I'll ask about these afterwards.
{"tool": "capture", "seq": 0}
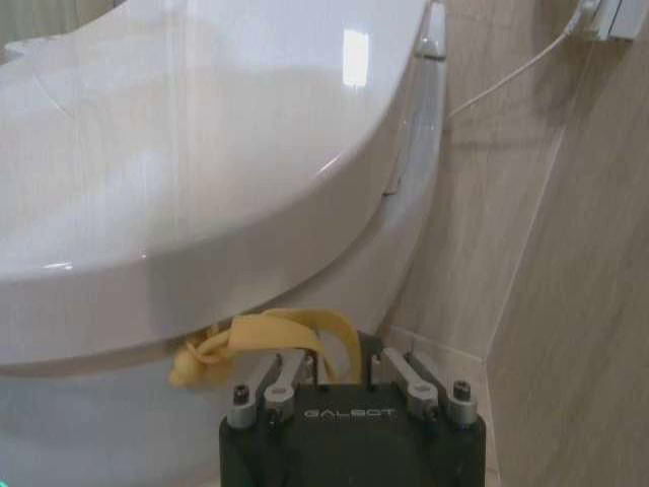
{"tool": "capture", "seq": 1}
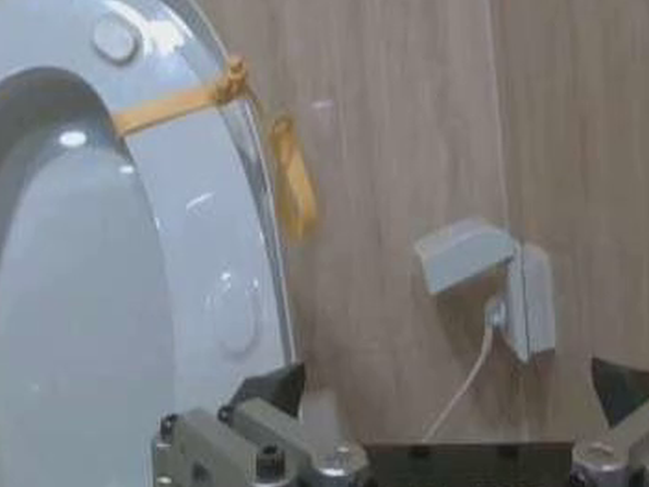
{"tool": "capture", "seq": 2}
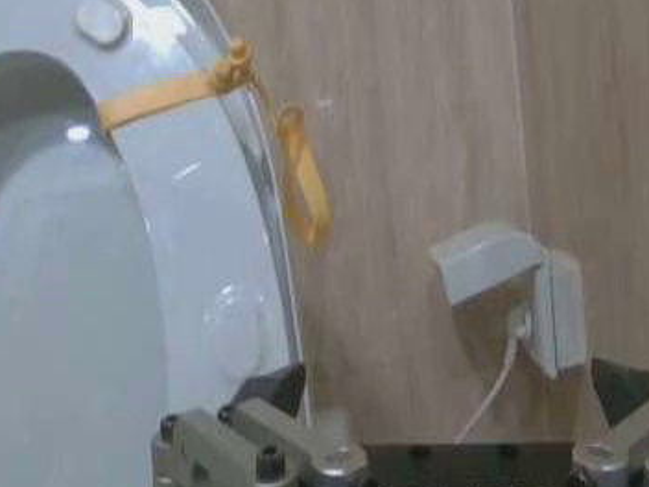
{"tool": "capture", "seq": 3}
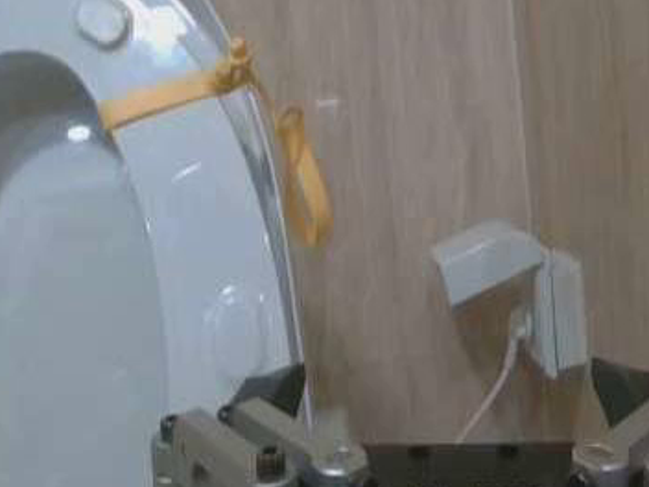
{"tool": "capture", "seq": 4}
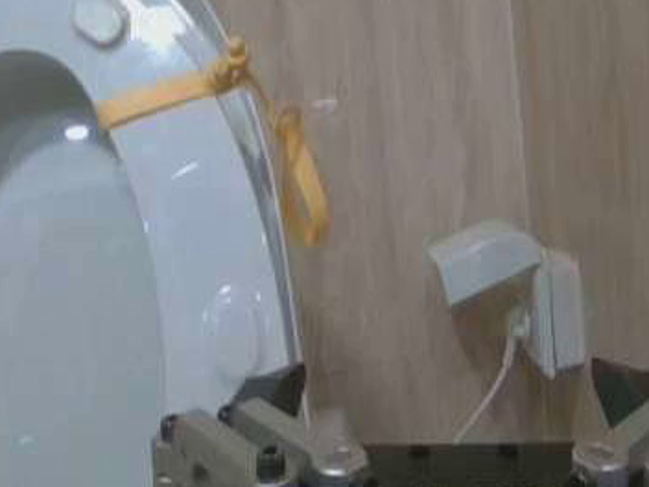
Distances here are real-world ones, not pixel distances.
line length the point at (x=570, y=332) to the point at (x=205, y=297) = 365 millimeters
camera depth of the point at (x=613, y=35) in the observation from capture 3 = 488 millimeters
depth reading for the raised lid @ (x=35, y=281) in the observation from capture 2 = 477 millimeters
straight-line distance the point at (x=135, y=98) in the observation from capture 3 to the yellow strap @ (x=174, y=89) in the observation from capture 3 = 26 millimeters
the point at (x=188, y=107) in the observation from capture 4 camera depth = 418 millimeters
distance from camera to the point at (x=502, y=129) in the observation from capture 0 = 645 millimeters
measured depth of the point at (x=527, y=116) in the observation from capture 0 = 628 millimeters
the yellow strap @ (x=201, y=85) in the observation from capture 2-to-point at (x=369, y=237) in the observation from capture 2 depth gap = 263 millimeters
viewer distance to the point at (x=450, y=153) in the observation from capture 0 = 673 millimeters
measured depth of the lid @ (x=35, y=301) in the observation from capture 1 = 537 millimeters
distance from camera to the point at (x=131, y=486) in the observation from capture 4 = 446 millimeters
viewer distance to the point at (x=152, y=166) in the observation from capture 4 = 411 millimeters
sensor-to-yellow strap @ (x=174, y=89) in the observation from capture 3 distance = 426 millimeters
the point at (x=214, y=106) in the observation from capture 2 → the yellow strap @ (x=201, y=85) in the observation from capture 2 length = 16 millimeters
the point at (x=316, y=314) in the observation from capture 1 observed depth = 747 millimeters
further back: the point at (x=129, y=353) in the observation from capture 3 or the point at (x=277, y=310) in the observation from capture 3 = the point at (x=129, y=353) in the observation from capture 3
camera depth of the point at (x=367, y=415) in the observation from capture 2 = 686 millimeters
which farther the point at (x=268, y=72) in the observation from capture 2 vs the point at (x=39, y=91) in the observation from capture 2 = the point at (x=268, y=72) in the observation from capture 2
